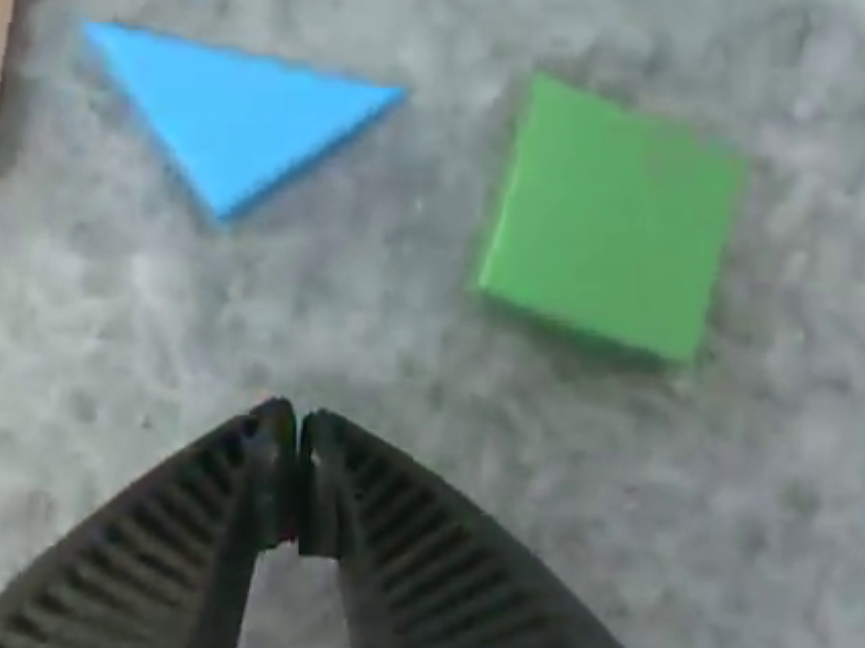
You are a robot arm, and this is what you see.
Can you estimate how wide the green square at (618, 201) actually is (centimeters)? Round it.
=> 4 centimeters
